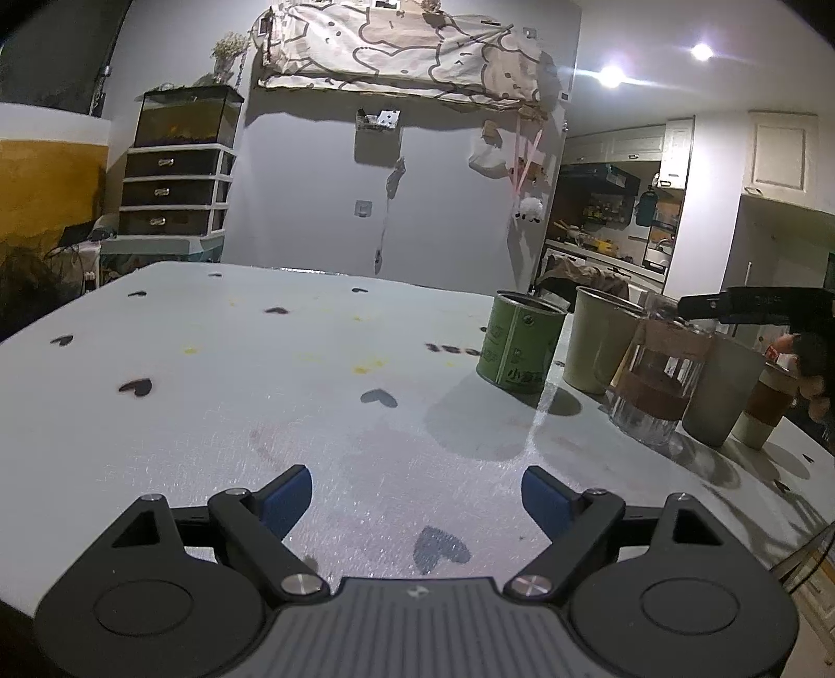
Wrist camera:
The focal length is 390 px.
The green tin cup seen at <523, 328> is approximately 7 cm in width.
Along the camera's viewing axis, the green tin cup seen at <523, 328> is 33 cm out.
